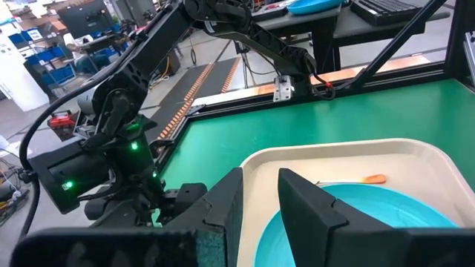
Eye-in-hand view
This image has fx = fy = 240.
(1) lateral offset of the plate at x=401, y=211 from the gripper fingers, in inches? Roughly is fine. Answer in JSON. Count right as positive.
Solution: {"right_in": 9}
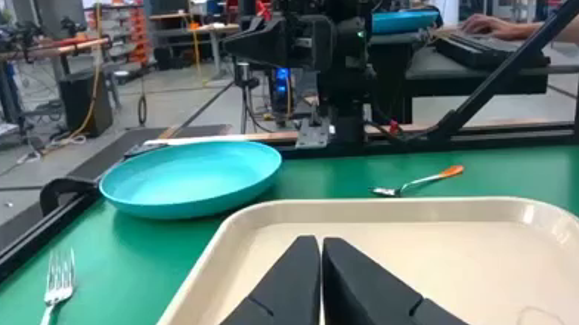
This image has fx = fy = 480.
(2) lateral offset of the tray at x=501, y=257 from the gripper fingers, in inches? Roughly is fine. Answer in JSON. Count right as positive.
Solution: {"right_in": 8}
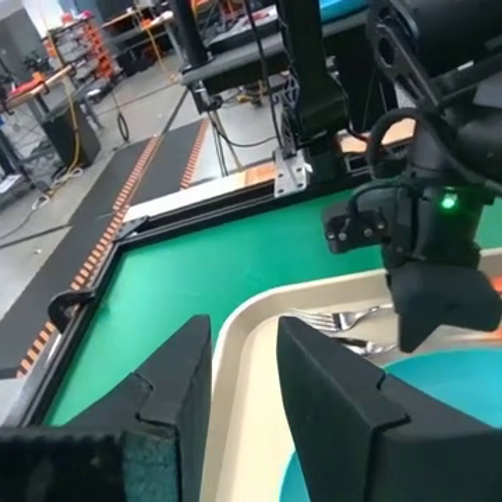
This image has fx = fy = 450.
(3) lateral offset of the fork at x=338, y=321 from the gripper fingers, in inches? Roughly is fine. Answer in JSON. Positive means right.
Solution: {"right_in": 5}
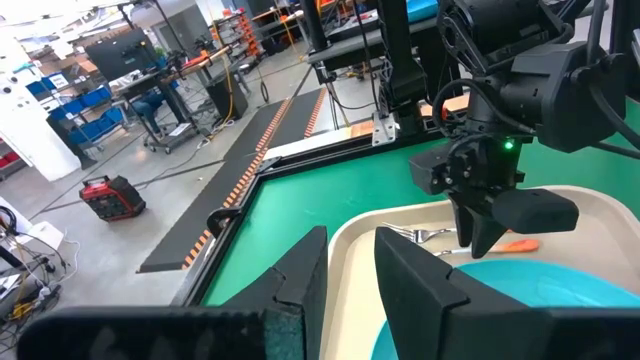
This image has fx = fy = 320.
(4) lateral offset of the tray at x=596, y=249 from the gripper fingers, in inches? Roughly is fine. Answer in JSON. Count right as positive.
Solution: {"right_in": 12}
